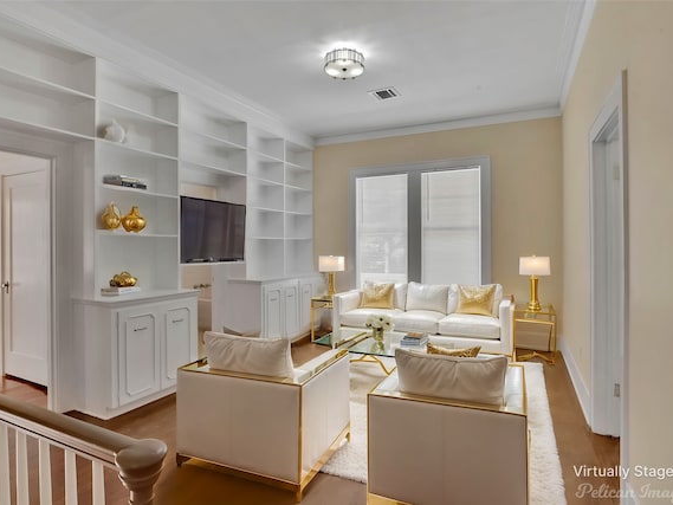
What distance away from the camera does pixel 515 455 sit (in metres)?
1.79

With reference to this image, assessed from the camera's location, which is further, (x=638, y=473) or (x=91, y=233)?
(x=91, y=233)

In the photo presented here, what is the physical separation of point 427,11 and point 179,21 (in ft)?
6.17

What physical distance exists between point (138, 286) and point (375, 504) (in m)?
2.98

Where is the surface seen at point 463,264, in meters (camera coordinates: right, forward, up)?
(1.74, 5.71, -0.16)

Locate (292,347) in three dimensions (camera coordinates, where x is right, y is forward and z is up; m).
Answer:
(-0.59, 5.57, -1.28)

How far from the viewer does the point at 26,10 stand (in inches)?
109

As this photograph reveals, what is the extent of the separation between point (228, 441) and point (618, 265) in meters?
2.79

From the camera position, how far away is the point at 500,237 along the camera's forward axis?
18.1 ft

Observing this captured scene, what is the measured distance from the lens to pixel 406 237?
237 inches

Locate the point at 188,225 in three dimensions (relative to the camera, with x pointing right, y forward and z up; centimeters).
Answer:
(-154, 428, 28)

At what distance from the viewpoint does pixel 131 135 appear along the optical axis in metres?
3.95

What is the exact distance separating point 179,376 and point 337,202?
441cm

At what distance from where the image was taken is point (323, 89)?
4.53 metres

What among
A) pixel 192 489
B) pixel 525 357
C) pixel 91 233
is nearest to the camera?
pixel 192 489

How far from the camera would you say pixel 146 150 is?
151 inches

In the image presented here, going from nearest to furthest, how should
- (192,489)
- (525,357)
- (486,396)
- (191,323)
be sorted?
(486,396) < (192,489) < (191,323) < (525,357)

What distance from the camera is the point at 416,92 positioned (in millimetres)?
4666

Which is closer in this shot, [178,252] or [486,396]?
[486,396]

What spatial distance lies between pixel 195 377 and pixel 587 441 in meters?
2.59

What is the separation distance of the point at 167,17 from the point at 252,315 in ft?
10.7

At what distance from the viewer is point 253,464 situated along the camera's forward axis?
7.50ft

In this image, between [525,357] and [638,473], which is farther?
[525,357]
